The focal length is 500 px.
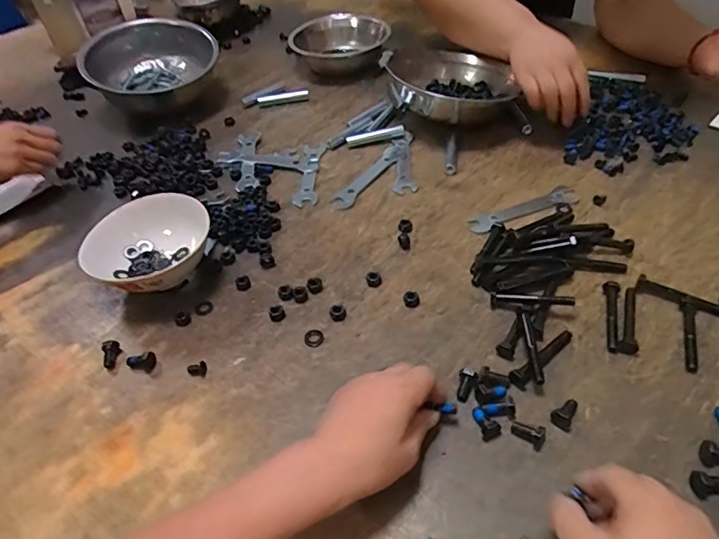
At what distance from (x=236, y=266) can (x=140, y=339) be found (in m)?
0.13

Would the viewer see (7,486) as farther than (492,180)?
No

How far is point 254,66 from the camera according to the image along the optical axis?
105.0cm

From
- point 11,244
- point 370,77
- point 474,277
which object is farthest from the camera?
point 370,77

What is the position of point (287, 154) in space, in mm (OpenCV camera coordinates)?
(-111, -177, 775)

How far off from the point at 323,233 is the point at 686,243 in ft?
1.39

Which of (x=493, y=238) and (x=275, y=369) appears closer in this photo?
(x=275, y=369)

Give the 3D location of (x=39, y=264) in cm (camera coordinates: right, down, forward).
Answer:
(-39.7, -0.6, 62.2)

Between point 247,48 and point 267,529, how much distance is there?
1.07m

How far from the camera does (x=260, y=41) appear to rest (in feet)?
3.79

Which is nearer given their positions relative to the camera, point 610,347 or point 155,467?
point 155,467

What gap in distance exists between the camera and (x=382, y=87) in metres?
0.92

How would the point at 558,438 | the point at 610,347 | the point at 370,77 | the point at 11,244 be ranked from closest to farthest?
the point at 558,438, the point at 610,347, the point at 11,244, the point at 370,77

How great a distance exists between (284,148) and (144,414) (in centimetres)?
46.7

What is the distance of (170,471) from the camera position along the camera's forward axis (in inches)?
16.68

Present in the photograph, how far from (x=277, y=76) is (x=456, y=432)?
2.712ft

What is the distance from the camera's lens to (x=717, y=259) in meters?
0.55

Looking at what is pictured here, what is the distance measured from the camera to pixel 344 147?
30.53 inches

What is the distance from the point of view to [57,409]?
472 millimetres

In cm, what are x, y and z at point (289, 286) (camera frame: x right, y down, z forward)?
(-7.8, 1.9, 55.8)

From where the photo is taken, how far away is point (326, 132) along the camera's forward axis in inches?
32.40

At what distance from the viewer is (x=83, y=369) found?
0.50 m

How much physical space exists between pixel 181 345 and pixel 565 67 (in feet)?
1.96
